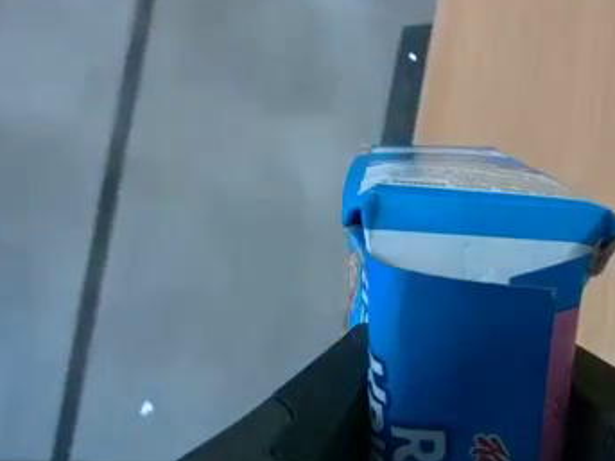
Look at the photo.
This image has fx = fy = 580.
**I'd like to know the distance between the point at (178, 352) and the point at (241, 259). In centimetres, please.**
I'd say 30.9 centimetres.

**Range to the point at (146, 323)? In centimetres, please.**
It's about 166.0 centimetres away.

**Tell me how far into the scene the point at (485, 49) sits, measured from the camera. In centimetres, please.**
Its depth is about 26.8 centimetres.

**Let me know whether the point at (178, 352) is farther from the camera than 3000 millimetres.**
No.

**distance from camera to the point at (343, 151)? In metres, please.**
Maybe 1.425 metres.

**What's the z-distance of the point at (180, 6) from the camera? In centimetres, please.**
174.0 centimetres, roughly.

